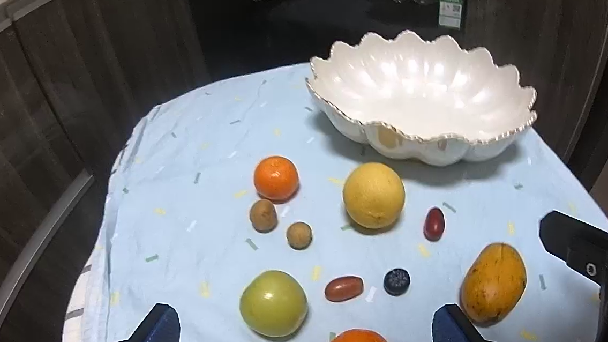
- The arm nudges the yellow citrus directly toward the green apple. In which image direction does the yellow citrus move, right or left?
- left
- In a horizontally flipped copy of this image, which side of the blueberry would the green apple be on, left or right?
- right
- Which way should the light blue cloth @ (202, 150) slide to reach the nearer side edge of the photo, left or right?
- left
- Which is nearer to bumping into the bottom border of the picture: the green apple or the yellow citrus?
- the green apple
